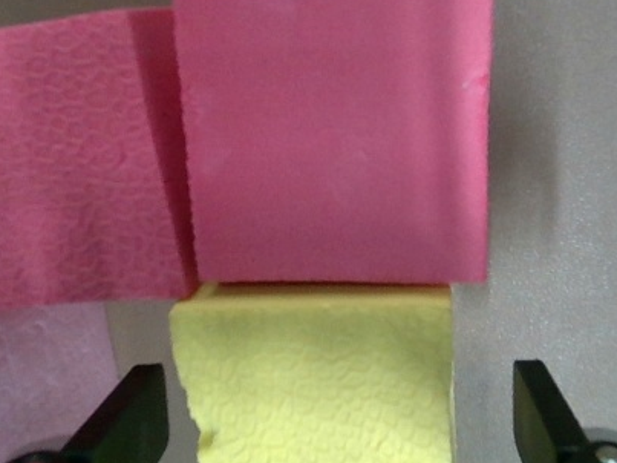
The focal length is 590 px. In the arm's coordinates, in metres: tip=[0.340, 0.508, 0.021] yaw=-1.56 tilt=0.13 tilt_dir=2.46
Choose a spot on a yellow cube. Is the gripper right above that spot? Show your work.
Yellow cube: pixel (323, 407)
Where the gripper would land: (341, 370)
Gap right in the picture ≈ 0.002 m
Gap up in the picture ≈ 0.016 m (measured parallel to the ground, though from here the point appears below the landing spot)
Picture right, in the arm's axes = (cos(yaw), sin(yaw)) = (cos(-1.56), sin(-1.56)) = (0.011, -1.000)
Picture up, in the arm's axes = (-sin(yaw), cos(yaw)) = (1.000, 0.011)
Move = gap right · picture right + gap up · picture up = 0.002 · (0.011, -1.000) + 0.016 · (1.000, 0.011) = (0.016, -0.002) m
Target = tip + move = (0.340, 0.508) + (0.016, -0.002) = (0.356, 0.506) m
Distance to move = √(0.016² + (-0.002)²) = 0.016 m
Lined up (within 0.02 m)? 0.016 < 0.02, so yes
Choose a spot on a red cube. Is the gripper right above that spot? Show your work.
Red cube: pixel (329, 143)
Where the gripper would land: (341, 370)
Gap right in the picture ≈ 0.006 m (measured parallel to the ground, though from here the point appears left of the landing spot)
Gap up in the picture ≈ 0.071 m
Picture right, in the arm's axes = (cos(yaw), sin(yaw)) = (cos(-1.56), sin(-1.56)) = (0.011, -1.000)
Picture up, in the arm's axes = (-sin(yaw), cos(yaw)) = (1.000, 0.011)
Move = gap right · picture right + gap up · picture up = 0.006 · (0.011, -1.000) + 0.071 · (1.000, 0.011) = (0.071, -0.005) m
Target = tip + move = (0.340, 0.508) + (0.071, -0.005) = (0.411, 0.503) m
Distance to move = √(0.071² + (-0.005)²) = 0.071 m
Lined up (within 0.02 m)? 0.071 ≥ 0.02, so no
